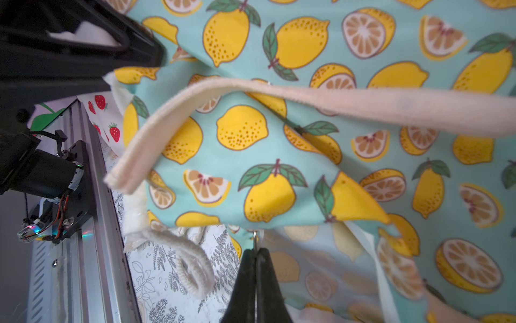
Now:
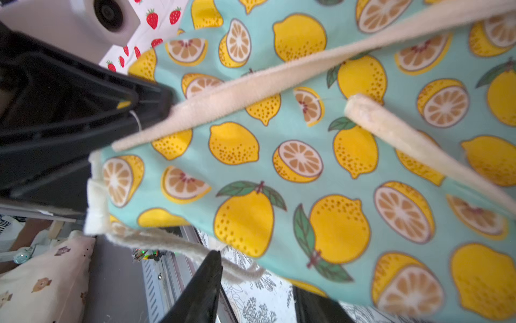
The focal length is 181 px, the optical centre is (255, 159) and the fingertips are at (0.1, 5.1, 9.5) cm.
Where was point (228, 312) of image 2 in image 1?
[133, 311]
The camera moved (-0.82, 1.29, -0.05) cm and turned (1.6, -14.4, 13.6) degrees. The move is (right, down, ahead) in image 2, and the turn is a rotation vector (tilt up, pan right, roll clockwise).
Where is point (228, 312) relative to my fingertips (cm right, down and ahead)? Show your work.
Same point in image 1: (133, 311)
Lens distortion: small, but non-square pixels can throw off triangulation
Depth ≈ 20.7 cm
Right of the camera ≈ -3.1 cm
Down from the camera ≈ 16.3 cm
Offset = (right, down, depth) - fingertips = (-3.1, 16.3, 20.7) - (0.1, 5.1, 9.5) = (-3.2, 11.2, 11.2) cm
Is that point where the fingertips would close? no
